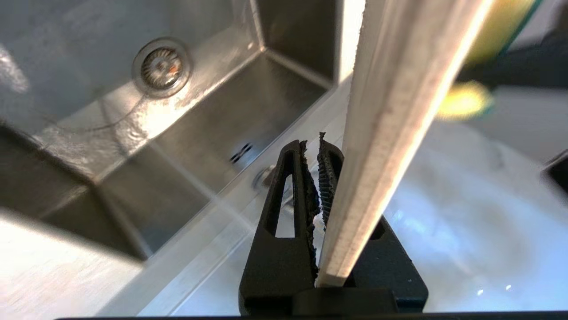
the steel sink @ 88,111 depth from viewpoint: 46.9 cm
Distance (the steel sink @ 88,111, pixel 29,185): 14.0 cm
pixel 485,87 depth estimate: 14.2 cm
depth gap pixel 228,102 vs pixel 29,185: 22.1 cm
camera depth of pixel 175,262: 51.2 cm
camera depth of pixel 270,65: 67.2 cm
